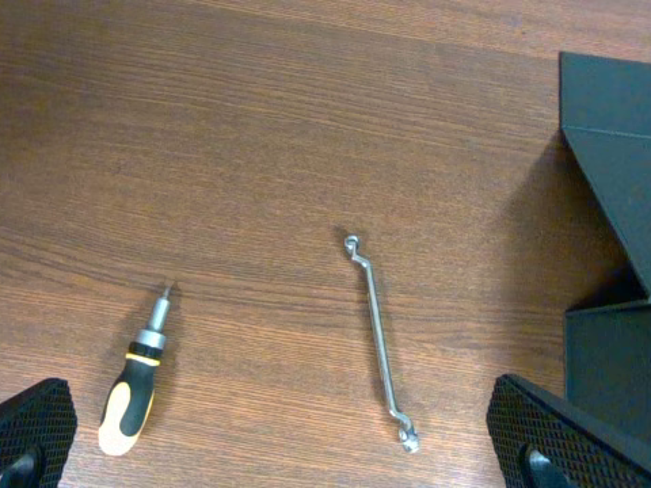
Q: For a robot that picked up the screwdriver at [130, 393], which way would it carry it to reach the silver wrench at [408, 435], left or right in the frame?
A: right
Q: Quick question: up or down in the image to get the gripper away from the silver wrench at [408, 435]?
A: up
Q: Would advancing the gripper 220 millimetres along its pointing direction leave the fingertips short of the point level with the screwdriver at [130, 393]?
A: no
